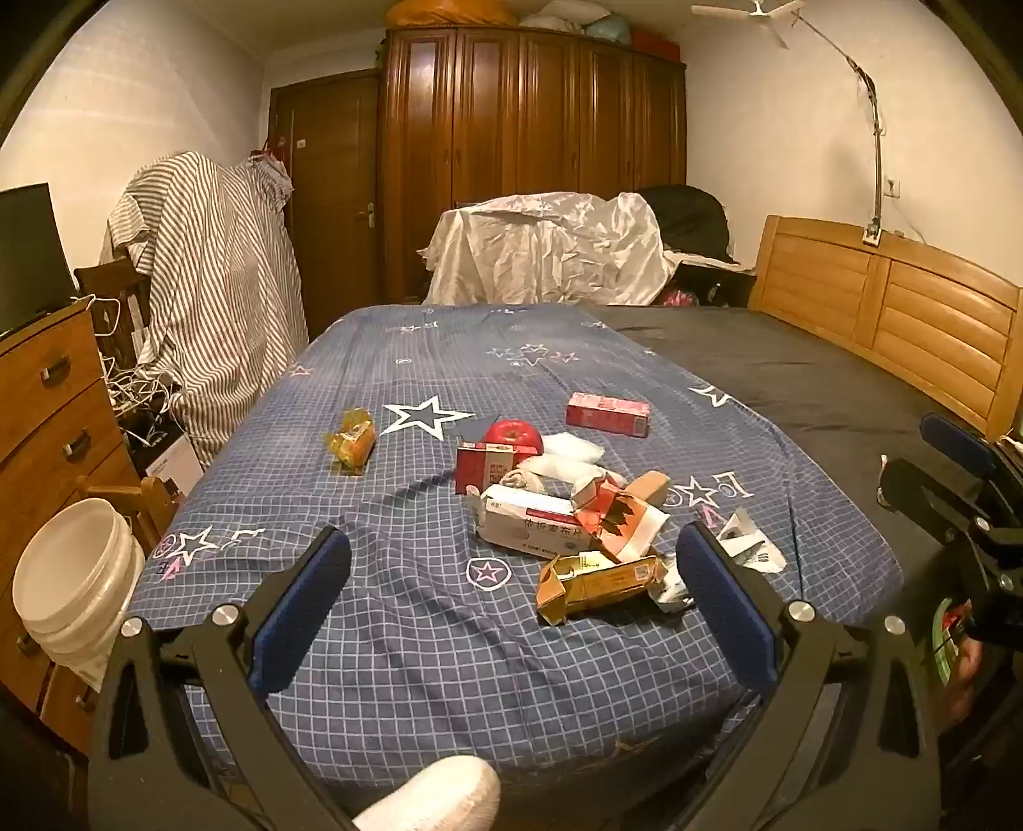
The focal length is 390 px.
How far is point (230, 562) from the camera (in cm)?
27.8
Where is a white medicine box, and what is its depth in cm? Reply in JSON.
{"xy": [531, 524], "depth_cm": 33.7}
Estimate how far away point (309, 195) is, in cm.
195.2
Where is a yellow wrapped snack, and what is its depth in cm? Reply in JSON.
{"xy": [353, 441], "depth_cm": 45.3}
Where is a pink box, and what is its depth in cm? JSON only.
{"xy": [608, 414], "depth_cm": 56.7}
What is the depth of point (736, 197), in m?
1.58
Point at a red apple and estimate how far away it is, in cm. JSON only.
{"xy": [512, 433], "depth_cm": 45.0}
